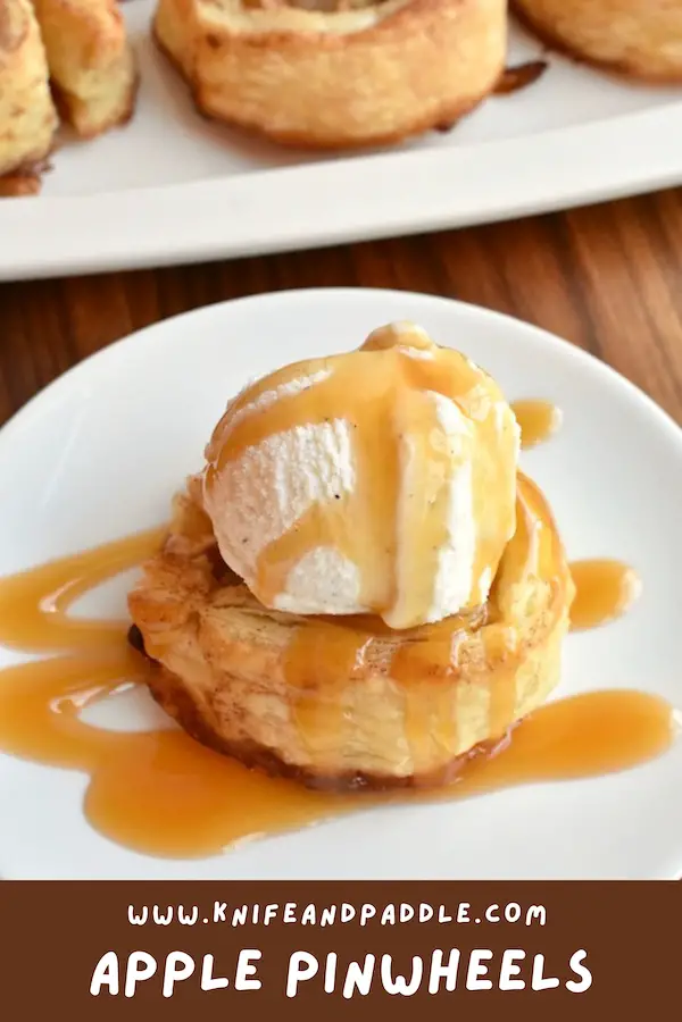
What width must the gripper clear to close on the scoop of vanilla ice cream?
about 5.4 cm
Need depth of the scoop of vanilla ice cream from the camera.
about 29.6 cm
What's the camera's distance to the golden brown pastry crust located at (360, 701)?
about 31.2 cm
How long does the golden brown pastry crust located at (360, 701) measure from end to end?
about 7.4 cm
